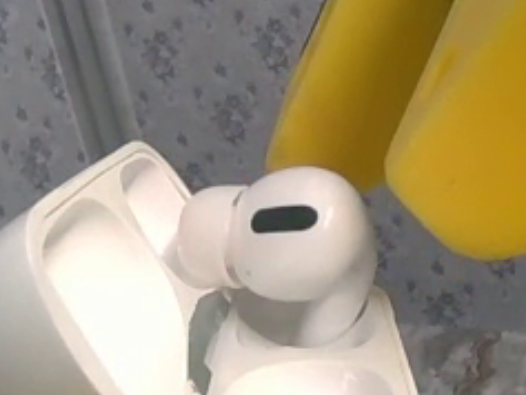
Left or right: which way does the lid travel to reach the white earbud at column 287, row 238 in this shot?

right

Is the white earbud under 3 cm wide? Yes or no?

Yes.

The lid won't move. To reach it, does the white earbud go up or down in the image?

down

